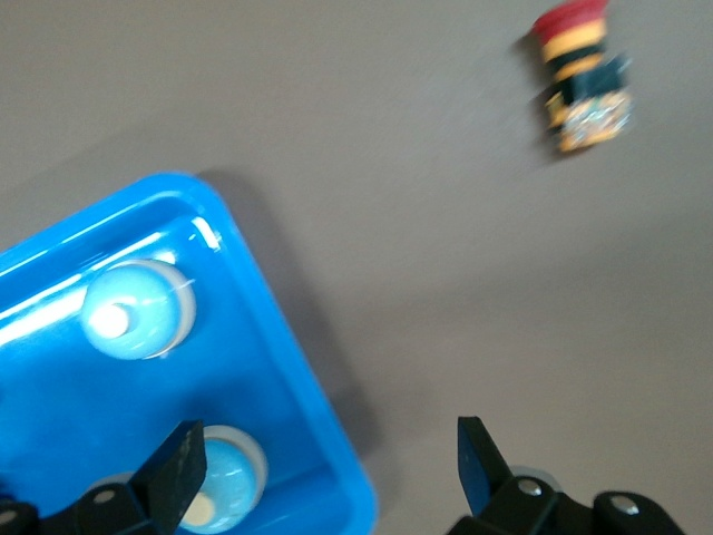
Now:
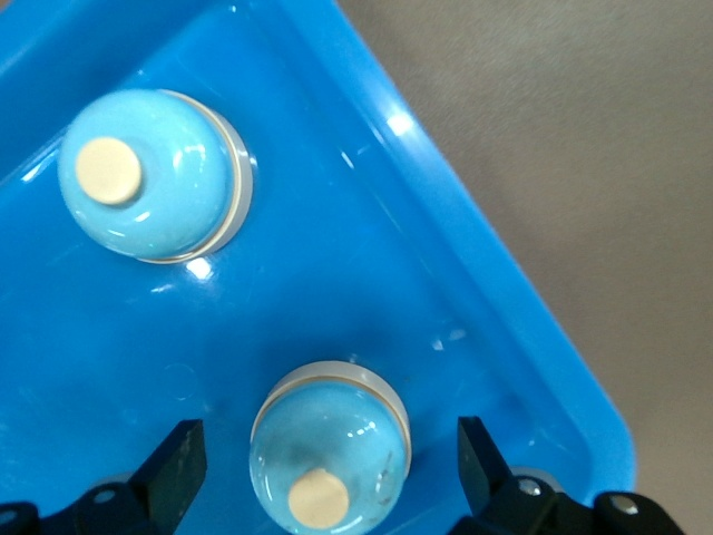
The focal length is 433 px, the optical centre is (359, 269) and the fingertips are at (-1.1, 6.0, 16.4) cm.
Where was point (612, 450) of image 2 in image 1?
[365, 513]
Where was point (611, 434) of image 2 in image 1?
[367, 504]
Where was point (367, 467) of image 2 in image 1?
[228, 494]
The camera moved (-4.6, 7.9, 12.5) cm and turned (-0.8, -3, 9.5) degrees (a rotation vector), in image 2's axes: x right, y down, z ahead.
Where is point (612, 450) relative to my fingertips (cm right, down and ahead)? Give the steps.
Match in image 1: (365, 513)
Lens distortion: small
Without the rotation = (365, 513) rotated by (0.8, 3, -9.5) degrees = (427, 500)
Shift in x = 427 − 612 = -185 px
Pixels from centre = 427 − 359 = 68 px
Depth = (focal length × move right − pixels from centre × move ahead) ÷ shift = (433 × (-4.6) − 68 × 12.5) ÷ (-185) = (-1991.8 − 850) ÷ (-185) = -2841.8 ÷ (-185) = 15.4 cm
Right of the camera ≈ 9.1 cm
Down from the camera ≈ 6.6 cm
Offset = (right, down, depth) − fingertips = (9.1, 6.6, 15.4) − (-1.1, 6.0, 16.4) = (10.2, 0.6, -1.0) cm
Between the fingers? no
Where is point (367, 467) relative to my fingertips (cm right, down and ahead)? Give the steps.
Match in image 1: (228, 494)
Lens distortion: small
Without the rotation = (228, 494) rotated by (0.8, 3, -9.5) degrees = (291, 500)
Shift in x = 291 − 367 = -76 px
Pixels from centre = 291 − 359 = -68 px
Depth = (focal length × move right − pixels from centre × move ahead) ÷ shift = (433 × (-4.6) − (-68) × 12.5) ÷ (-76) = (-1991.8 − (-850)) ÷ (-76) = -1141.8 ÷ (-76) = 15.0 cm
Right of the camera = (x − centre x) × depth ÷ focal length = (367 − 359) × 15.0 ÷ 433 = 0.3 cm
Down from the camera = (y − centre y) × depth ÷ focal length = (467 − 269) × 15.0 ÷ 433 = 6.9 cm
Offset = (right, down, depth) − fingertips = (0.3, 6.9, 15.0) − (-1.1, 6.0, 16.4) = (1.4, 0.9, -1.4) cm
Between the fingers? yes
